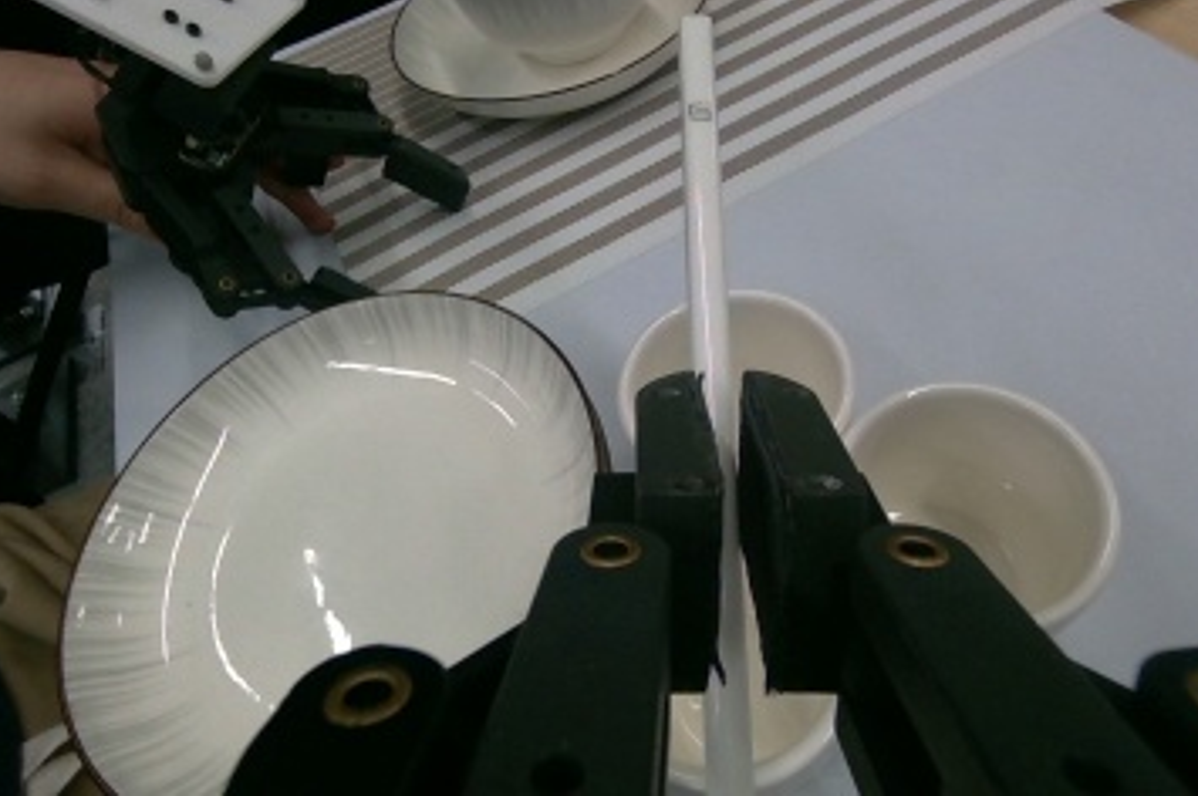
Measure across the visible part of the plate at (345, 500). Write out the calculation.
True size ≈ 18.2 cm
Edge pixels: (63, 664), (576, 379)
Size in pixels = √((576 − 63)² + (664 − 379)²) = 587 px
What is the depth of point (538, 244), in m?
0.336
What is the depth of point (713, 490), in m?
0.078
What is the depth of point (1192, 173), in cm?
28.9
